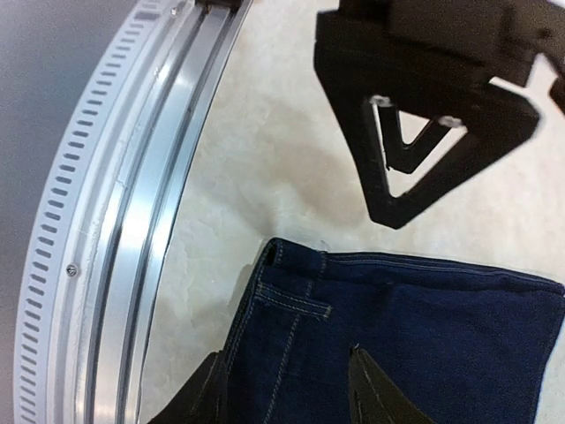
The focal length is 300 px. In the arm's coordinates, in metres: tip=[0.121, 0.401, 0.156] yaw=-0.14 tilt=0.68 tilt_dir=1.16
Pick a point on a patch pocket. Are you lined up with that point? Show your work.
Patch pocket: at (274, 296)
Going straight down, the gripper lands at: (253, 322)
Offset right in the image ≈ 0.015 m
Offset up in the image ≈ 0.018 m
Image right, in the arm's axes = (cos(yaw), sin(yaw)) = (cos(-0.14), sin(-0.14)) = (0.990, -0.140)
Image up, in the arm's axes = (-sin(yaw), cos(yaw)) = (0.140, 0.990)
Move = offset right × image right + offset up × image up = 0.015 × (0.990, -0.140) + 0.018 × (0.140, 0.990) = (0.017, 0.016) m
New position = tip + move = (0.121, 0.401) + (0.017, 0.016) = (0.138, 0.417) m
Length of the move = √(0.017² + 0.016²) = 0.023 m
Lined up (within 0.02 m)? 0.023 ≥ 0.02, so no
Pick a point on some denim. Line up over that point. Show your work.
Denim: at (462, 335)
Going straight down, the gripper lands at: (253, 322)
Offset right in the image ≈ 0.206 m
Offset up in the image ≈ -0.040 m
Image right, in the arm's axes = (cos(yaw), sin(yaw)) = (cos(-0.14), sin(-0.14)) = (0.990, -0.140)
Image up, in the arm's axes = (-sin(yaw), cos(yaw)) = (0.140, 0.990)
Move = offset right × image right + offset up × image up = 0.206 × (0.990, -0.140) + (-0.040) × (0.140, 0.990) = (0.198, -0.068) m
New position = tip + move = (0.121, 0.401) + (0.198, -0.068) = (0.319, 0.333) m
Length of the move = √(0.198² + (-0.068)²) = 0.209 m
Already lined up (within 0.02 m)? 0.209 ≥ 0.02, so no
